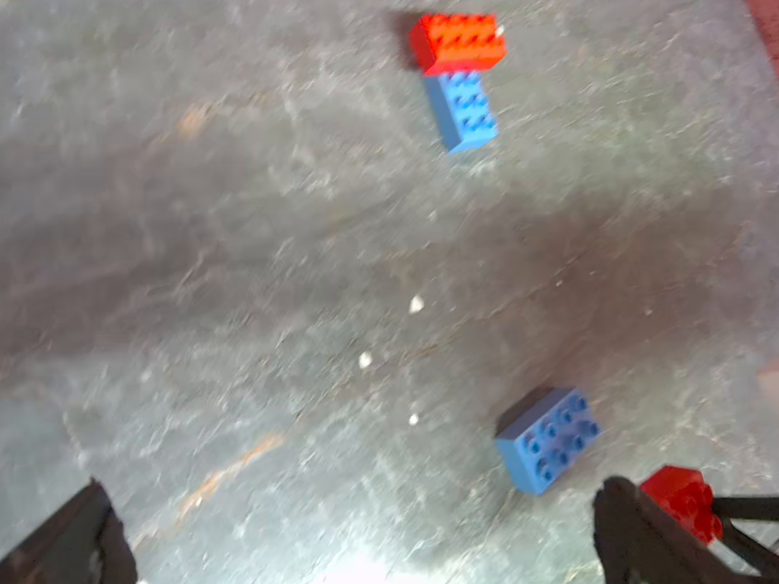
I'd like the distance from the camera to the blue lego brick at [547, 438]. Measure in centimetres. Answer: It's 29.5 cm away.
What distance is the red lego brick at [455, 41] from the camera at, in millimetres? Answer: It's about 332 mm away.
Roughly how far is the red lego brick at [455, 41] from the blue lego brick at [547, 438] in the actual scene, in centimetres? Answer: It's about 24.4 cm.
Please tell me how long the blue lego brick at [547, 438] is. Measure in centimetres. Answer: Best guess, 6.4 cm.
